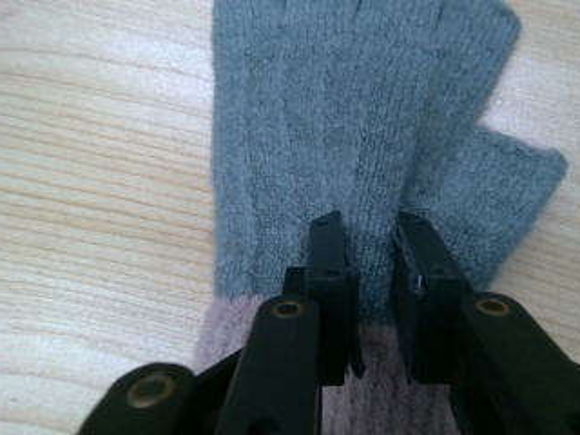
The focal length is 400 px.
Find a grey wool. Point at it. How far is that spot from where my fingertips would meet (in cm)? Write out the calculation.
Where the fingertips would meet: pixel (365, 240), depth ≈ 11.2 cm
Grey wool: pixel (356, 80), depth ≈ 9.9 cm
Forward = object depth - fingertip depth = 9.9 - 11.2 = -1.3 cm
Right of the fingertips ≈ -0.3 cm
Down from the fingertips ≈ -4.1 cm
Total distance = √(forward² + right² + down²) = √((-1.3)² + (-0.3)² + (-4.1)²) = 4.3 cm
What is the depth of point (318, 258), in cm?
8.0
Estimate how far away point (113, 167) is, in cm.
12.2
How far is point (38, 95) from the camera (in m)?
0.126
